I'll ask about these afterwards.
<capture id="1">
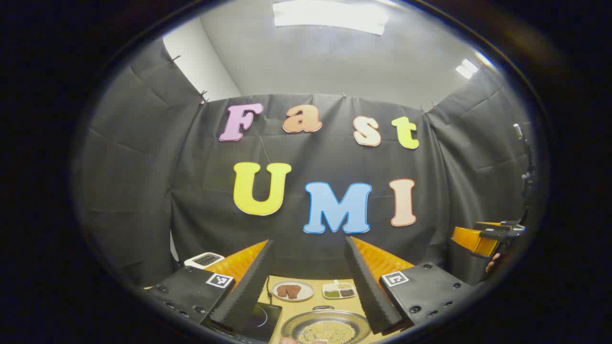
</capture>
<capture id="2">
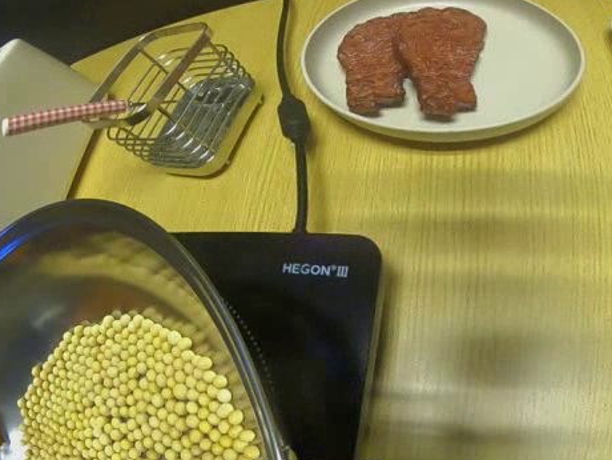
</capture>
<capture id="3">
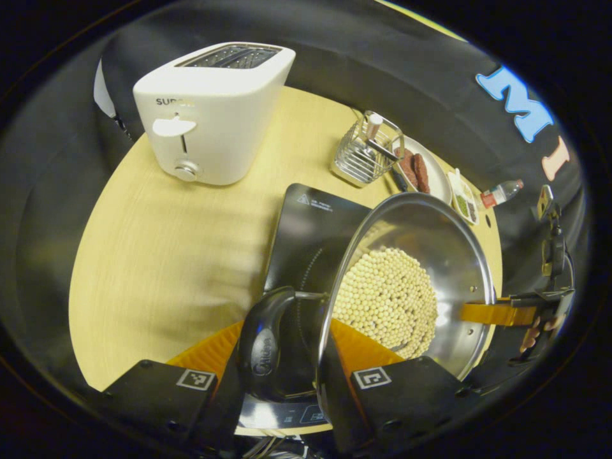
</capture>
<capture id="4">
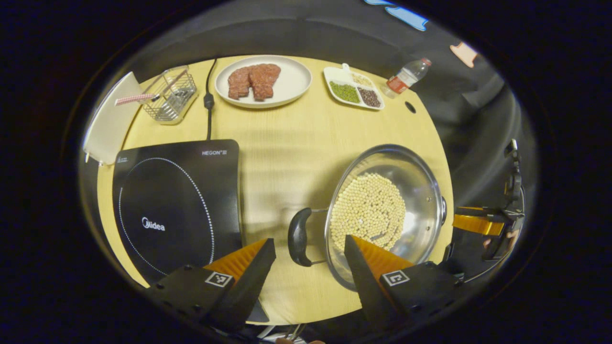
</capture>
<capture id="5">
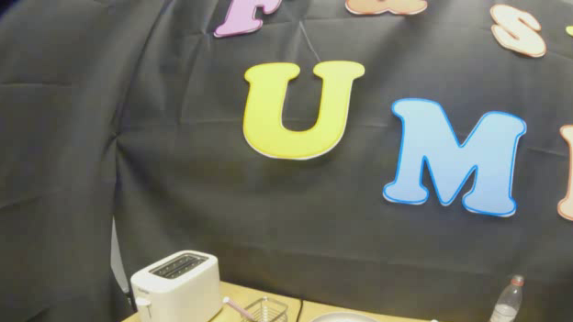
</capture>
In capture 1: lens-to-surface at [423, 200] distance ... 0.760 m
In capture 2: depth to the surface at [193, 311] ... 0.163 m
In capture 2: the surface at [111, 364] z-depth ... 0.189 m
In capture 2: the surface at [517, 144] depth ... 0.240 m
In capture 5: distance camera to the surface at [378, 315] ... 0.690 m
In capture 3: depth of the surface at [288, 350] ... 0.138 m
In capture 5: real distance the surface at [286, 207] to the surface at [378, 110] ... 0.396 m
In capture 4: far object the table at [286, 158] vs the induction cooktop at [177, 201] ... the table
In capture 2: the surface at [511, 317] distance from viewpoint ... 0.201 m
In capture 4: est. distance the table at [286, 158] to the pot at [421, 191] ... 0.281 m
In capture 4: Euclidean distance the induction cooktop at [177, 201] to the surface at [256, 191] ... 0.122 m
